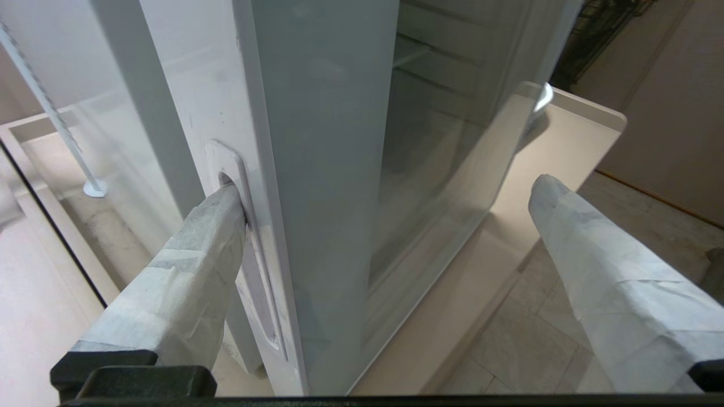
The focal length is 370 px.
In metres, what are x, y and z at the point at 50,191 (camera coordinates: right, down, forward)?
(-0.449, -0.026, 0.525)

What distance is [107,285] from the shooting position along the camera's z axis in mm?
420

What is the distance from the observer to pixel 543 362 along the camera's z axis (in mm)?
1329

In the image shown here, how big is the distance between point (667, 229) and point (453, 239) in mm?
2024

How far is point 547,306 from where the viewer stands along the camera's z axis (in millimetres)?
1481

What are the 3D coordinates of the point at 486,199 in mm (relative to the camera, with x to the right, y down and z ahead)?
(167, -13, 502)

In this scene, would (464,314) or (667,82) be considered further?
(667,82)

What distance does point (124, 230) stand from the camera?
491 mm

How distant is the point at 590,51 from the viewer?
1.60 metres

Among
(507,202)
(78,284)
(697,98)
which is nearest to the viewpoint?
(78,284)

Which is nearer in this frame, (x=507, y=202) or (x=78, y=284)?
(x=78, y=284)

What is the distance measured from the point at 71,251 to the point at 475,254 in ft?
1.69

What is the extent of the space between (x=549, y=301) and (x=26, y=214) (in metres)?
1.61

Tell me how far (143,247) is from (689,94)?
2.12 meters

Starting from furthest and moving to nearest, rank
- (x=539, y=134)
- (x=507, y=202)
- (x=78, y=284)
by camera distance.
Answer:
(x=539, y=134), (x=507, y=202), (x=78, y=284)

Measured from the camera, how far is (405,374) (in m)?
0.37

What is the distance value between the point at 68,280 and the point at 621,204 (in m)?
2.32

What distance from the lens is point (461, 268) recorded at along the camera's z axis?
18.68 inches

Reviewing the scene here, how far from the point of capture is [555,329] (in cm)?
142.2

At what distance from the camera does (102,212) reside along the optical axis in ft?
1.67

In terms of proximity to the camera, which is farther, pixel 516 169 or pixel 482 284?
pixel 516 169

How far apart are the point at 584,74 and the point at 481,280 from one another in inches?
72.87

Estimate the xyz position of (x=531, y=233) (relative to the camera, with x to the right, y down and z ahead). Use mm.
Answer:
(239, 34, 526)
